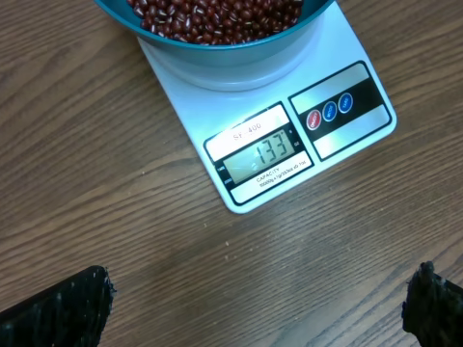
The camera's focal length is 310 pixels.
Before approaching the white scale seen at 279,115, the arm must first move 1.2 centimetres right and 0.8 centimetres up.
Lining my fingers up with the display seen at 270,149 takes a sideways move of 0.5 centimetres right.
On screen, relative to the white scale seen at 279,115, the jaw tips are lower.
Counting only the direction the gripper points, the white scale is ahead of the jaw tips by 16.2 centimetres.
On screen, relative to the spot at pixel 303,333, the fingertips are higher.
